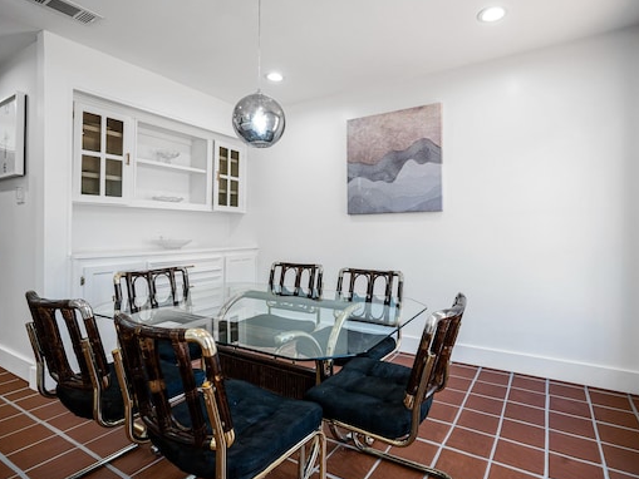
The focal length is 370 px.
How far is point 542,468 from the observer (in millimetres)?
1769

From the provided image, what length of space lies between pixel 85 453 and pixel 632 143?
3917 mm

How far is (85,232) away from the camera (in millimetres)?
3507

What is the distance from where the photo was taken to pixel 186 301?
280 centimetres

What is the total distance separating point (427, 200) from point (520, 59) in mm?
1362

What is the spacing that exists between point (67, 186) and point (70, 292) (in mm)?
820

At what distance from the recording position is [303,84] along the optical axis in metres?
3.71

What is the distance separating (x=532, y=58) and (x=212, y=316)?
3.12 meters

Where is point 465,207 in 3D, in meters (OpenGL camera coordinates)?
(1.29, 0.28, -3.20)

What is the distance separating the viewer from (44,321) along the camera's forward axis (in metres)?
1.54

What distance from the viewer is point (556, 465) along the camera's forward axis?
1784mm

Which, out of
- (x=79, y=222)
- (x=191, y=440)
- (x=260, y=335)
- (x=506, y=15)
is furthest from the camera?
(x=79, y=222)

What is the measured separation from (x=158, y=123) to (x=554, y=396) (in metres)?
4.14

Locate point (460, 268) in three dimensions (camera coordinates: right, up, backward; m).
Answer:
(1.26, -0.26, -3.24)

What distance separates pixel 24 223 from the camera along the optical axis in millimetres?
3047

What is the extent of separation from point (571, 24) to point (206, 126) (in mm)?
3433

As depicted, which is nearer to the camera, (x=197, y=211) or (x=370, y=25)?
(x=370, y=25)

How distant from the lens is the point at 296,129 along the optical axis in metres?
4.24

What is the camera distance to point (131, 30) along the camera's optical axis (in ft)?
9.18

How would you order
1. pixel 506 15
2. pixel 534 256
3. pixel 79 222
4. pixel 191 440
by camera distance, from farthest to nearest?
pixel 79 222, pixel 534 256, pixel 506 15, pixel 191 440

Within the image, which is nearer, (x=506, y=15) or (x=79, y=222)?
(x=506, y=15)

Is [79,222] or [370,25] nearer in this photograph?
[370,25]

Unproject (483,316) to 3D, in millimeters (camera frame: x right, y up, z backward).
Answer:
(1428, -665, -3136)
